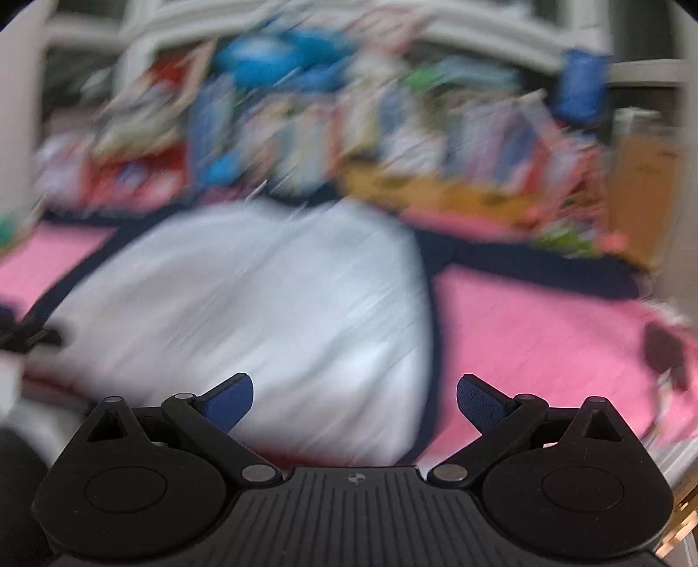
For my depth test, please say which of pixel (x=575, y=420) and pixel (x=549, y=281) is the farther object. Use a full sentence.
Of pixel (x=575, y=420) and pixel (x=549, y=281), the one sitting further away is pixel (x=549, y=281).
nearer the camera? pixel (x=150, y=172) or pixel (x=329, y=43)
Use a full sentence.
Depth-wise, of pixel (x=150, y=172) and pixel (x=329, y=43), the nearer is pixel (x=329, y=43).
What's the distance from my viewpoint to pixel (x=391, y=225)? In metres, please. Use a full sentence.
The z-distance from the camera to pixel (x=391, y=225) is 0.532 meters.
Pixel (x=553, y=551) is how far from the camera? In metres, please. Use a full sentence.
Looking through the camera, pixel (x=553, y=551) is about 0.032 meters away.
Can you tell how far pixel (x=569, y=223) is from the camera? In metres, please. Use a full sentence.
From where the picture was taken, pixel (x=569, y=223) is about 0.529 meters away.
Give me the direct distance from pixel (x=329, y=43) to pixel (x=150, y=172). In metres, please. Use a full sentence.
Going straight from pixel (x=329, y=43) to pixel (x=150, y=172) covers 0.520 meters.
